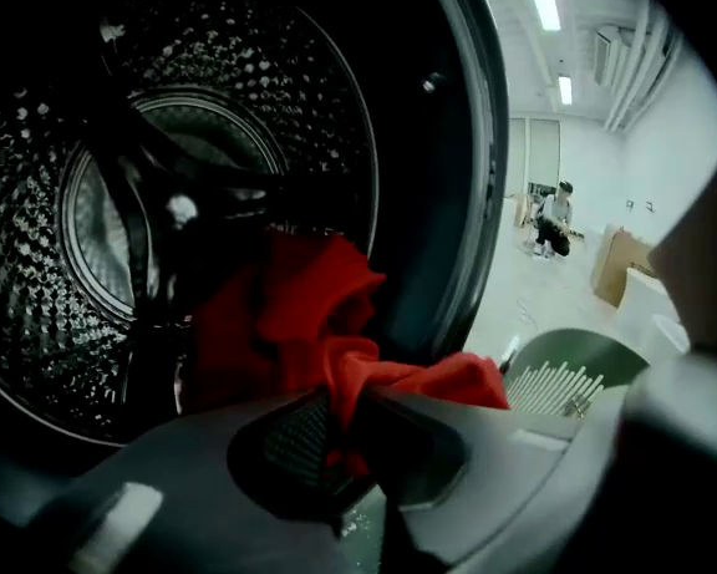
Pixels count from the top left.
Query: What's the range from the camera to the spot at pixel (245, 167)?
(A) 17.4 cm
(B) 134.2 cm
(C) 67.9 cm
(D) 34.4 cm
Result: (D)
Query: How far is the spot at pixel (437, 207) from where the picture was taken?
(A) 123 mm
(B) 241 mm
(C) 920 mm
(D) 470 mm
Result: (A)
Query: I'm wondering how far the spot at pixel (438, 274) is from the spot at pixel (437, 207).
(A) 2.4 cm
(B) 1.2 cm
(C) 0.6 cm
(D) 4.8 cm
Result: (D)
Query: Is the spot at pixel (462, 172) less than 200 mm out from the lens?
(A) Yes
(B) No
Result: (A)
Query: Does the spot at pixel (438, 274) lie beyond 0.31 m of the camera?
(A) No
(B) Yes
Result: (A)
